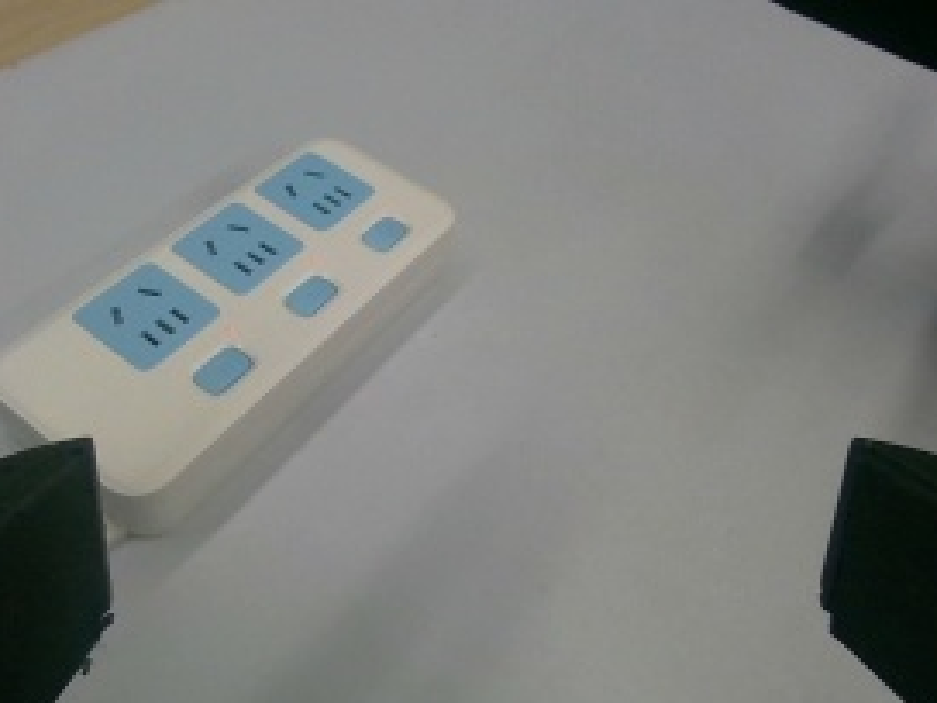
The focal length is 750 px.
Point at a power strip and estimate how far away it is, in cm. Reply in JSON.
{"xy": [170, 370], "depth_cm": 23.0}
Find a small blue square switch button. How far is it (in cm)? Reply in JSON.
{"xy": [225, 370], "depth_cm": 23.3}
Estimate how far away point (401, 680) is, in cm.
21.7
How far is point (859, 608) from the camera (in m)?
0.081
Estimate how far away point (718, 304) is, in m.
0.322
